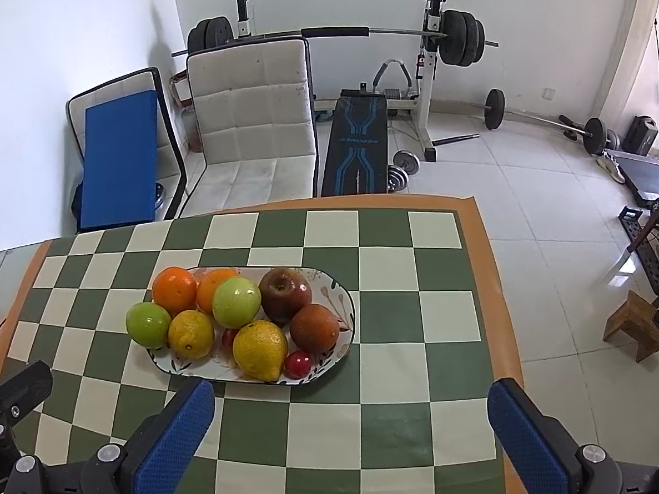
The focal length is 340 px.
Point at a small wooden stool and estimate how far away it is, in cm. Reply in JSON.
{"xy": [637, 318], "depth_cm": 102.5}
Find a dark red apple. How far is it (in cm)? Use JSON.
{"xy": [285, 290], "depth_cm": 39.0}
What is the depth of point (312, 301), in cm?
44.9
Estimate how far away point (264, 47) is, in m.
0.845
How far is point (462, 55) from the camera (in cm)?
141.2
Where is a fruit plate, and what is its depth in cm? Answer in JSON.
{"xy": [328, 293], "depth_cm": 44.0}
